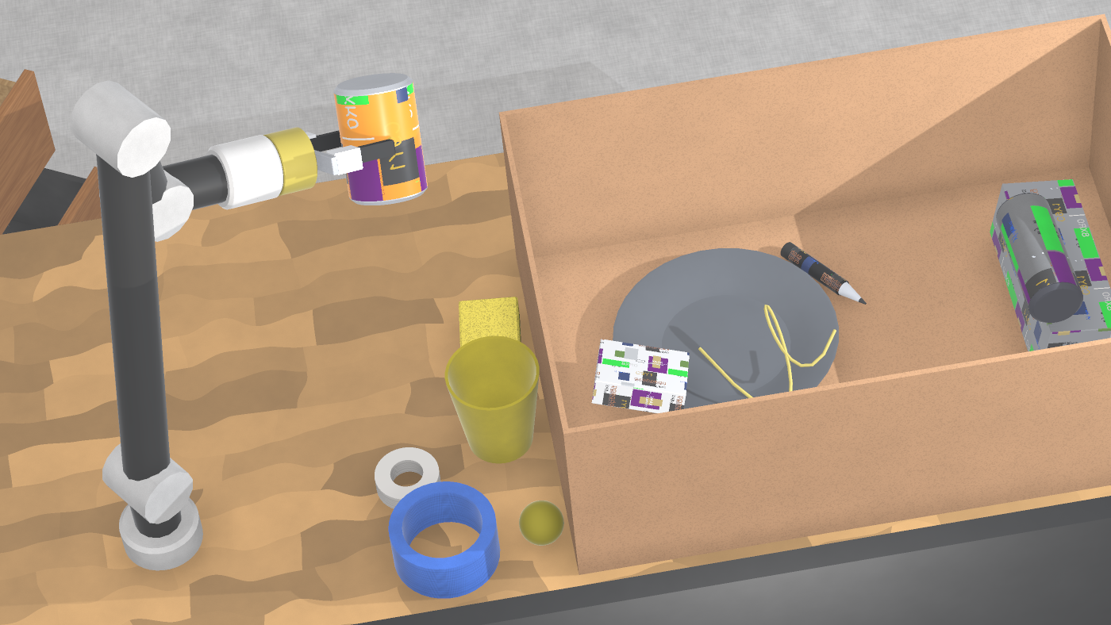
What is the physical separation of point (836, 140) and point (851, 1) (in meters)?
1.432

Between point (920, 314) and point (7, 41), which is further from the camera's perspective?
point (7, 41)

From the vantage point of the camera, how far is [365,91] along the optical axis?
3.089 meters

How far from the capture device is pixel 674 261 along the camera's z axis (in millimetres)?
3391

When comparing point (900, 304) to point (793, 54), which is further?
point (793, 54)

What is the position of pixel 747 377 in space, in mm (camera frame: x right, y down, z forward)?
(189, 63, 3312)

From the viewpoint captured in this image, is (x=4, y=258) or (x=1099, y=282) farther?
(x=4, y=258)

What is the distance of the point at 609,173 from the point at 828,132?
0.221 meters

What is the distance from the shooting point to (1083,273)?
3276 mm

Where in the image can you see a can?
[377, 121]

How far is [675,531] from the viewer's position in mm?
3154

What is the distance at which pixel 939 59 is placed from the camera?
10.833ft

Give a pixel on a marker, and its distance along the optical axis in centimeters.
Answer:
(819, 272), 337.5 centimeters

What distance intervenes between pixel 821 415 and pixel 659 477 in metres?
0.161

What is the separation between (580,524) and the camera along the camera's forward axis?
10.246 feet

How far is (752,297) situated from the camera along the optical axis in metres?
3.375

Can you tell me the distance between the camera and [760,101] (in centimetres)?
330.7

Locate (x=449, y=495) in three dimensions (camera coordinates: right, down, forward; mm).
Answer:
(-100, 173, 3199)

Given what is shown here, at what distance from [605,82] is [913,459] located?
1.661 meters
